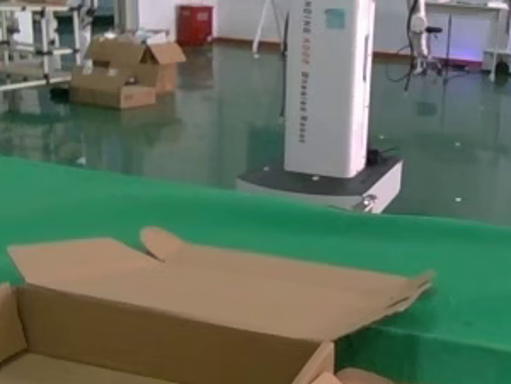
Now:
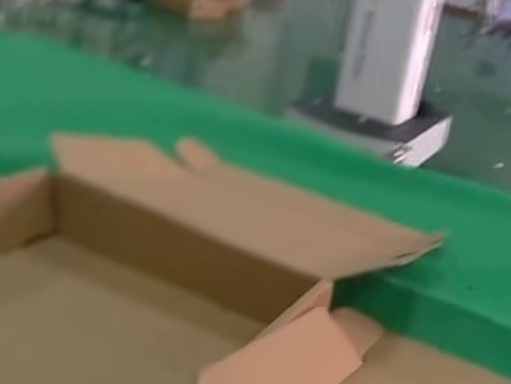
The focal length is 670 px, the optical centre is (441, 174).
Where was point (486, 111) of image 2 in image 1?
[434, 149]
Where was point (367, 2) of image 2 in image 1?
[300, 63]
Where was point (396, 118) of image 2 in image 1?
[349, 171]
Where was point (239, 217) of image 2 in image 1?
[219, 297]
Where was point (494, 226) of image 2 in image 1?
[477, 256]
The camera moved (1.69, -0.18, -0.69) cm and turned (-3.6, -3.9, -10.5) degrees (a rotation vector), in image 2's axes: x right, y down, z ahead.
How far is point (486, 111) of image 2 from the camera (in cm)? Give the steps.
In image 1: (434, 149)
Lens distortion: small
Without the rotation = (434, 149) rotated by (3.6, 3.9, 10.5) degrees = (488, 110)
Parallax in x = 488 - 486 = 2 px, too small to triangulate
Estimated depth ~ 405.8 cm
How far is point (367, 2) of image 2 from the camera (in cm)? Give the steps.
In image 1: (300, 63)
Lens distortion: small
Without the rotation = (300, 63) rotated by (3.6, 3.9, 10.5) degrees = (372, 1)
Parallax in x = 372 - 367 = 5 px, too small to triangulate
Estimated depth ~ 249.4 cm
